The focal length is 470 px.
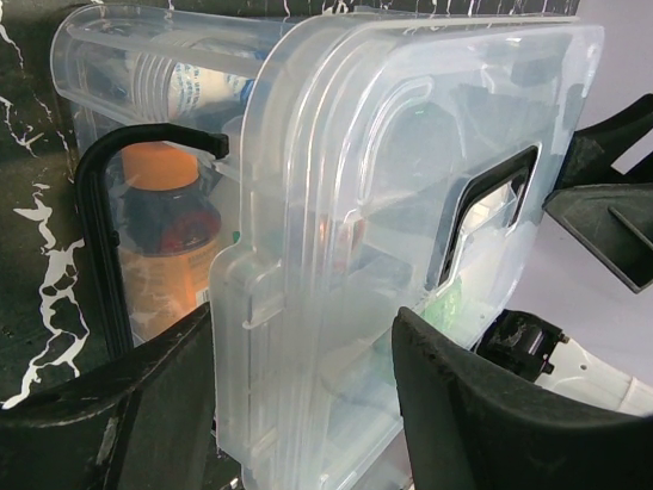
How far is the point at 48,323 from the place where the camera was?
0.649 feet

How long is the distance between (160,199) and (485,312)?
6.92 inches

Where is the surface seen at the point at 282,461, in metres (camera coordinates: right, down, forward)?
(-0.013, 0.066, 0.139)

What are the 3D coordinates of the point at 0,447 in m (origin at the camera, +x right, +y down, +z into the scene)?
(-0.033, 0.020, 0.045)

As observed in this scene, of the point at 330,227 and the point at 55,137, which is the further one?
the point at 55,137

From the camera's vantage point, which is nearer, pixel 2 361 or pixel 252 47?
pixel 252 47

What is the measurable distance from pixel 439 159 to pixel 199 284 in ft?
0.38

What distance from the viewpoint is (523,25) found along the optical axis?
15.4 cm

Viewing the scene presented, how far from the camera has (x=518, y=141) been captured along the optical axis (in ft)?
0.58

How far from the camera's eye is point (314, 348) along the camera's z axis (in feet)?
0.38

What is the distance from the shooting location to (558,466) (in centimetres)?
5.1

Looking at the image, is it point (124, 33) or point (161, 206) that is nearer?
point (124, 33)

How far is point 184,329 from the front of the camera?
0.374 ft

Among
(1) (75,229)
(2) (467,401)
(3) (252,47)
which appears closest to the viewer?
(2) (467,401)

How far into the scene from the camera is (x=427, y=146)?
119 mm

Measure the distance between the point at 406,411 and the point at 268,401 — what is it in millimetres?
37

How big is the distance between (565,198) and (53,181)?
24.5 centimetres

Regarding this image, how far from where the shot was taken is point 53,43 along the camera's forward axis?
0.16 m

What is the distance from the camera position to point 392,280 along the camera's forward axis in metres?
0.14

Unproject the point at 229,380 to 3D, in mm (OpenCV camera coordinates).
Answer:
(-26, 37, 125)

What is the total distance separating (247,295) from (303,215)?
0.90 inches

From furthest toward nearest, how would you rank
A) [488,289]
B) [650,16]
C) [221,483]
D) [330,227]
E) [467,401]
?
[650,16] > [221,483] > [488,289] > [330,227] > [467,401]

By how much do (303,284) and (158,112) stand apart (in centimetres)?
7.1
